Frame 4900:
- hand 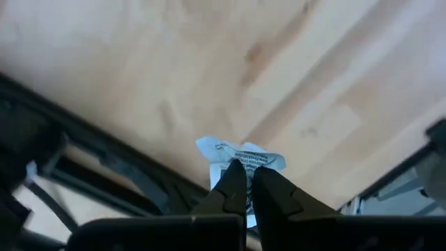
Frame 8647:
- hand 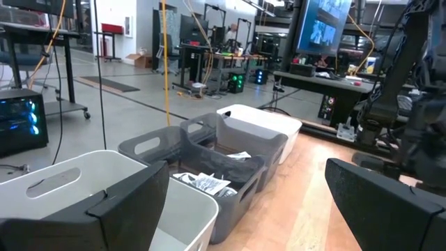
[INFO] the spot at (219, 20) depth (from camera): 419.5 cm
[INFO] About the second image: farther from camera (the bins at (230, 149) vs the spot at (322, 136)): The spot at (322, 136)
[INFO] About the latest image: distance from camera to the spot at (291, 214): 35.2 cm
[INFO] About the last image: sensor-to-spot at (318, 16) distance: 92.8 cm
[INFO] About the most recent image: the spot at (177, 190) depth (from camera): 25.5 cm
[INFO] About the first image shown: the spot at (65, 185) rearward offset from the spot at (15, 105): 6.2 cm
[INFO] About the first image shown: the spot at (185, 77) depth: 21.1 cm
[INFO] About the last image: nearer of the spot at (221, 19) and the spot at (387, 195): The spot at (387, 195)
